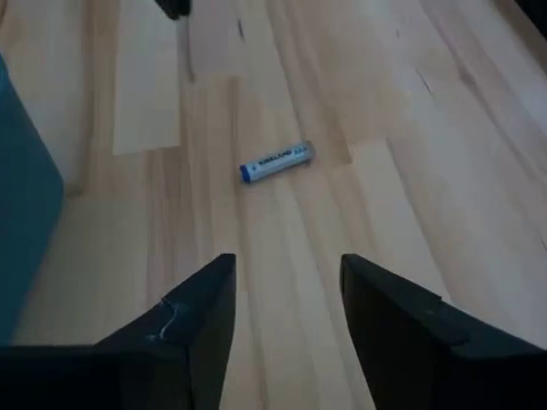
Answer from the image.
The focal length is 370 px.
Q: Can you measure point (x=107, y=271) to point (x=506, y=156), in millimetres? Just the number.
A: 227
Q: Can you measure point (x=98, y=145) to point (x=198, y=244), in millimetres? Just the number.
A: 96
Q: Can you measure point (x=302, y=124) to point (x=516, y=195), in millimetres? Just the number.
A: 123
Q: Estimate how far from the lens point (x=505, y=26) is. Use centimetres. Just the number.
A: 26.9
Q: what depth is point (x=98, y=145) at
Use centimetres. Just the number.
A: 22.3
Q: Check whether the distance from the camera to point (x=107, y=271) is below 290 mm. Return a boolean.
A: True
